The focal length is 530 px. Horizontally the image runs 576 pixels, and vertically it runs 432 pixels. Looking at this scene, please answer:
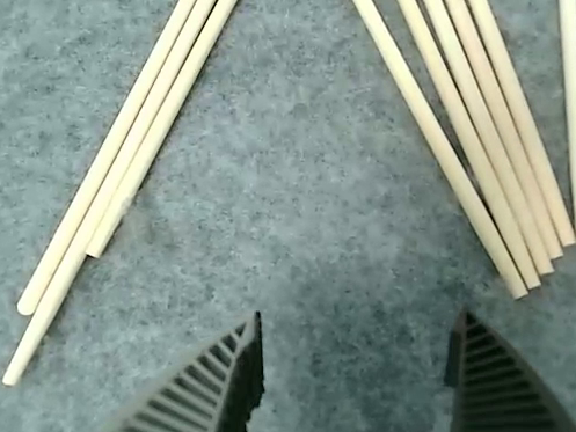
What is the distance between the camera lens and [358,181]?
162mm

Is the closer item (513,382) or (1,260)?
(513,382)

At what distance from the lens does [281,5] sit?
181 mm

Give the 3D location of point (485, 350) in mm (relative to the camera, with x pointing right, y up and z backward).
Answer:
(38, -26, -100)

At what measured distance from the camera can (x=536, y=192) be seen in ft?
0.501

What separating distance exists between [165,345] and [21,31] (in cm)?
12.1

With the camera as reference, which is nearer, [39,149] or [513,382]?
[513,382]

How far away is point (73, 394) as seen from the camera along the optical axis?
0.504ft

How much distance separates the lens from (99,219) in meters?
0.164

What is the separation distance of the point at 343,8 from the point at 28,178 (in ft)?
0.384

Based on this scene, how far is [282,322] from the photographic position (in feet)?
0.502

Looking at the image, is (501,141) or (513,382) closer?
(513,382)

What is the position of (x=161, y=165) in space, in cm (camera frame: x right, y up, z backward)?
(-4.0, 1.6, -17.0)

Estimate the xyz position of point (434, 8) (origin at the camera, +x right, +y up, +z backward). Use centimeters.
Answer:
(4.8, 6.8, -17.3)

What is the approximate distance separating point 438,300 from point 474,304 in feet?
0.033

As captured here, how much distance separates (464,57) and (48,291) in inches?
5.76

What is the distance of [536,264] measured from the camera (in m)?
0.149

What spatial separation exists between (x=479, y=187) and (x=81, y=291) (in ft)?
0.408

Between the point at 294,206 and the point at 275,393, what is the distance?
0.181 ft

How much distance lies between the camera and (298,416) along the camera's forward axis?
0.146 m

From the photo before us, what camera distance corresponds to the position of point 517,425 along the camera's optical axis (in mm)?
79
